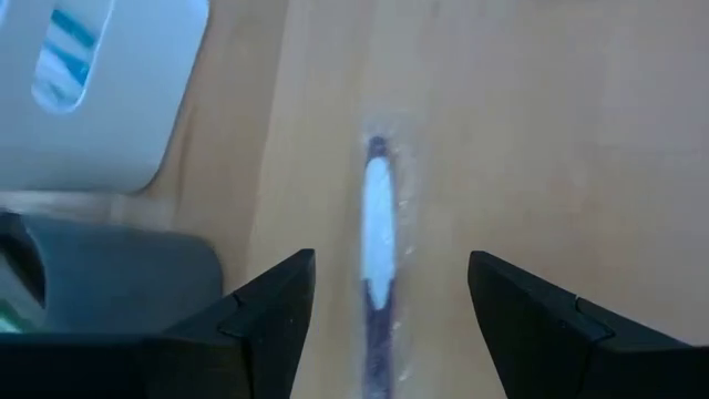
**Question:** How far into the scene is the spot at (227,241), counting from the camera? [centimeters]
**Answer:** 17.4 centimeters or so.

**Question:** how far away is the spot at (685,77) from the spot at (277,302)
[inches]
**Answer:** 6.1 inches or so.

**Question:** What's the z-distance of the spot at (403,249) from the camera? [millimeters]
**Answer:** Somewhere near 148 millimeters.

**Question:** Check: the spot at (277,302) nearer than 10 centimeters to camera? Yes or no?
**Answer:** yes

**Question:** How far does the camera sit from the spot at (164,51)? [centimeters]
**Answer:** It's roughly 17.2 centimeters from the lens.

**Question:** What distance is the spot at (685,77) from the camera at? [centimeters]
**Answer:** It's 12.5 centimeters away.

